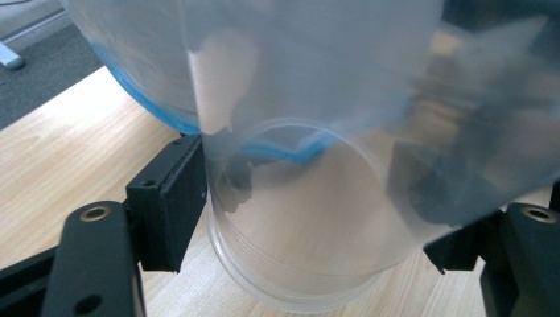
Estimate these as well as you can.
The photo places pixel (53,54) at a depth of 127.4 centimetres.
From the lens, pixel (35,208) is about 30.7 centimetres away.
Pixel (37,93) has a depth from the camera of 116.2 centimetres.
